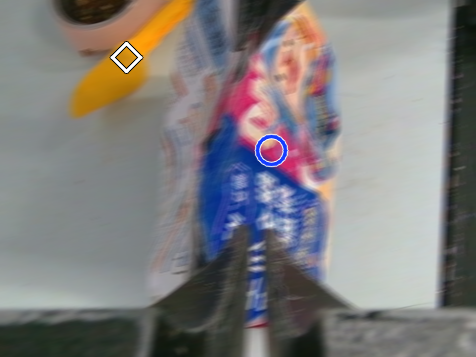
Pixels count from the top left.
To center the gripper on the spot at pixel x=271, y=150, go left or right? Right, judging by the image.
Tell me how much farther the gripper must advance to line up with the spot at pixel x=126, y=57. 0.370 m from the fingertips.
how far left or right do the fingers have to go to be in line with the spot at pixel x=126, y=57 From here, 0.163 m left.
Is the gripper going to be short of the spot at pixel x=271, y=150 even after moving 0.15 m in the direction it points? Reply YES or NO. NO
